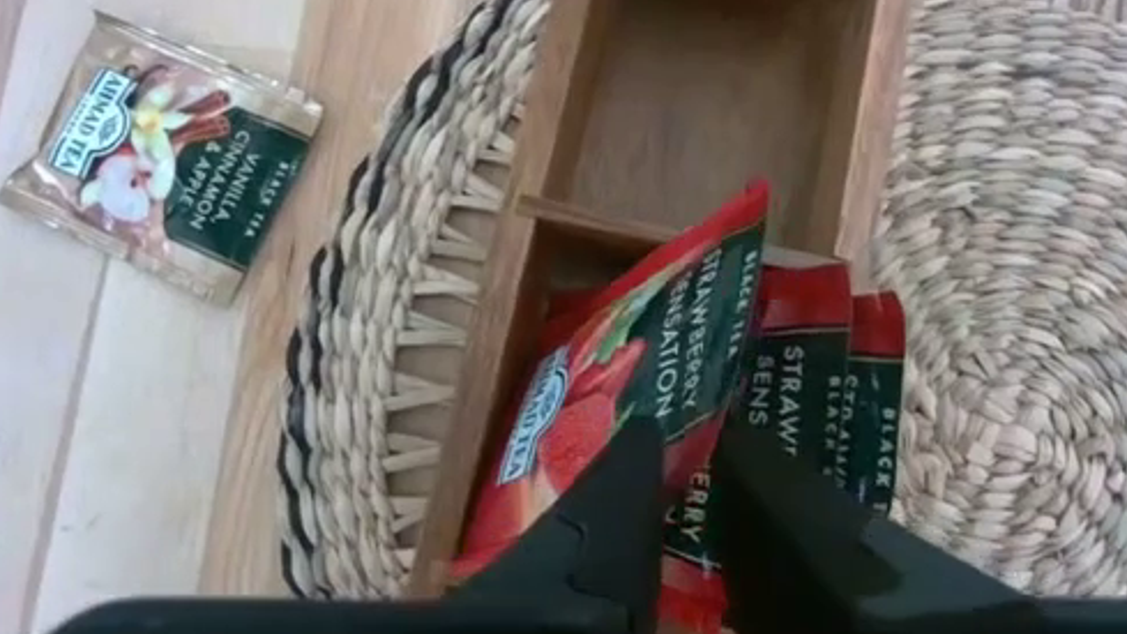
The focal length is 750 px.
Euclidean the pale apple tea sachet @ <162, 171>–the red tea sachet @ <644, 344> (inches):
6.5
